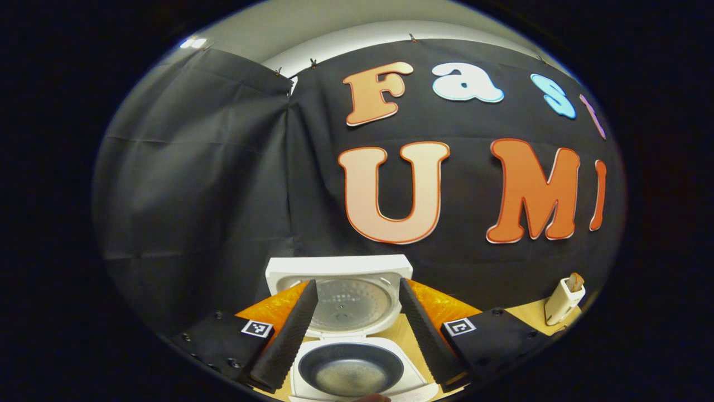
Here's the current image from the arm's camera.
Q1. how far apart the spot at pixel x=418, y=252 and the spot at pixel x=341, y=165
A. 0.636 metres
B. 0.246 metres
C. 1.023 metres
D. 0.396 metres
A1. D. 0.396 metres

Q2. how far is it the spot at pixel x=397, y=157 to the spot at pixel x=389, y=317
A. 0.454 metres
B. 0.255 metres
A2. A. 0.454 metres

Q3. What distance separates the spot at pixel x=377, y=164 from the camera?
A. 0.505 metres
B. 0.173 metres
C. 0.295 metres
A3. A. 0.505 metres

Q4. The spot at pixel x=397, y=157 is how far from the camera?
A. 0.474 metres
B. 0.863 metres
A4. A. 0.474 metres

Q5. Quick one: how much further out is the spot at pixel x=411, y=252 than the spot at pixel x=389, y=317?
A. 0.337 metres
B. 0.168 metres
A5. B. 0.168 metres

Q6. the camera and the spot at pixel x=418, y=252 less than 0.75 metres apart?
A. Yes
B. No
A6. A. Yes

Q7. Camera distance of the spot at pixel x=341, y=165?
A. 0.589 metres
B. 0.394 metres
A7. A. 0.589 metres

